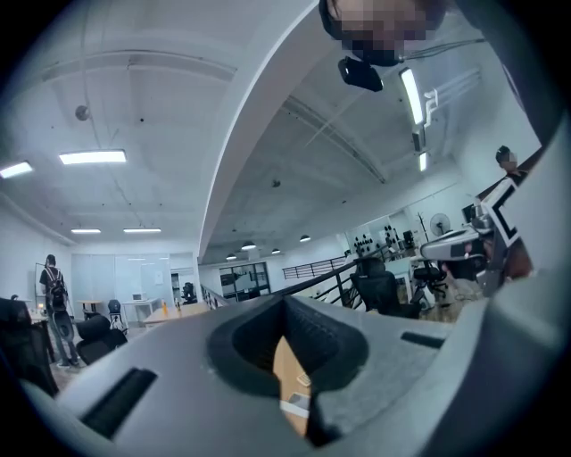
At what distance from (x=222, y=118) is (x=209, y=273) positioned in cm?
639.2

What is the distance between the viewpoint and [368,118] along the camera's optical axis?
201.3cm

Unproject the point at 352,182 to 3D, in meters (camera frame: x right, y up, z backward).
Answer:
(2.567, 1.722, -4.609)

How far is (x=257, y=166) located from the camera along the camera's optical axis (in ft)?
9.833

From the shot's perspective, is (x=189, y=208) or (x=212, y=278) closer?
(x=189, y=208)

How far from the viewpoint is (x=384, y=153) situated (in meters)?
3.110

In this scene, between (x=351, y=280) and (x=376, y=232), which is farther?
(x=376, y=232)

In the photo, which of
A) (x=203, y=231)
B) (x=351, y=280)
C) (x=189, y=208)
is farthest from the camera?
(x=189, y=208)

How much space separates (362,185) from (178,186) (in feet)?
20.586

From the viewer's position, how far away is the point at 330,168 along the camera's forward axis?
3600 millimetres

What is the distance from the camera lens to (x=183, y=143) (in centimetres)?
186.7

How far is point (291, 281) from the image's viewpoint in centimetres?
721.3

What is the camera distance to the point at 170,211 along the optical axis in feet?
12.105

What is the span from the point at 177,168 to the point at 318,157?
333.7cm

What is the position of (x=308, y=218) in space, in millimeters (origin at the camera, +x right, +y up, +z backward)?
(1214, 513, -6831)

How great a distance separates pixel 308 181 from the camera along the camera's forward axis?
4057 millimetres

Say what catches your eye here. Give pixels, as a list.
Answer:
- case (294, 407)

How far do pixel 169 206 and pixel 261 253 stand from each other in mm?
4839
